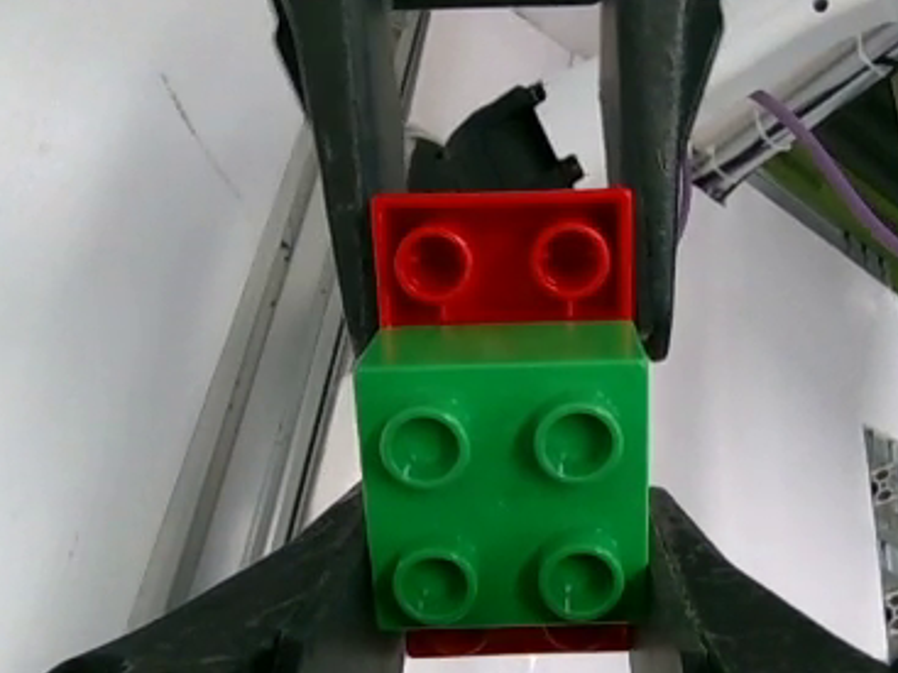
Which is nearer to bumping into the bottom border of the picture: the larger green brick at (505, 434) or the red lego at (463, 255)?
the larger green brick
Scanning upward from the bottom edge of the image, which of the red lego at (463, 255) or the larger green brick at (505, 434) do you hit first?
the larger green brick
